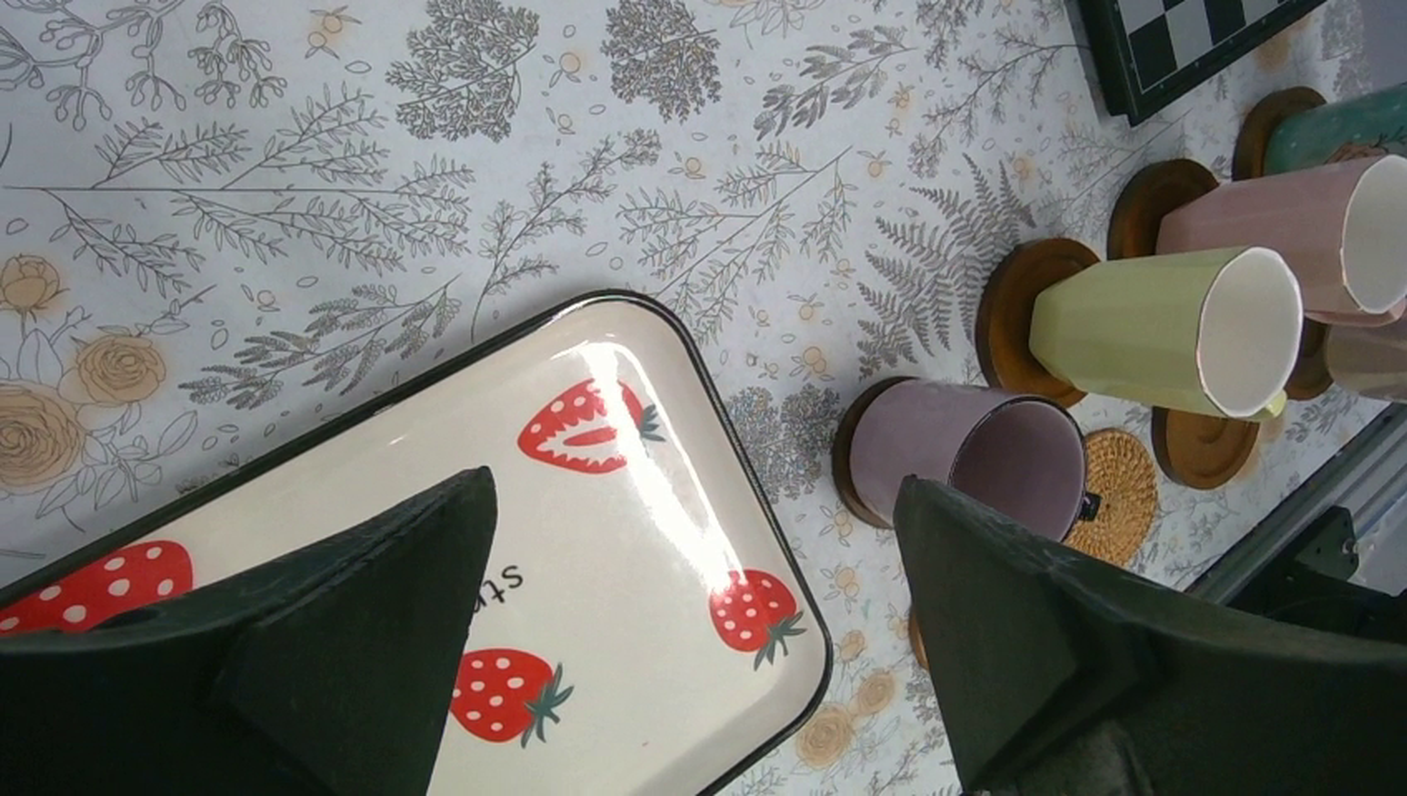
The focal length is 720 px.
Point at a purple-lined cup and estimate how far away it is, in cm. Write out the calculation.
Pixel: (1009, 435)
Edge pixels: (851, 446), (1085, 469)
Apparent size = √((1085 - 851)² + (469 - 446)²) = 235 px
True size ≈ 11.6 cm
Distance = focal length · true size / apparent size = 720 · 11.6 / 235 = 35.5 cm
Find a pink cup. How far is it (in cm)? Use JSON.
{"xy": [1321, 214], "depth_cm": 37.3}
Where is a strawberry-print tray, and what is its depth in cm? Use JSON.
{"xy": [647, 662], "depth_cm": 37.1}
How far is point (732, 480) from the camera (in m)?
0.370
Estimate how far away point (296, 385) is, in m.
0.294
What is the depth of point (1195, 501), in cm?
54.2
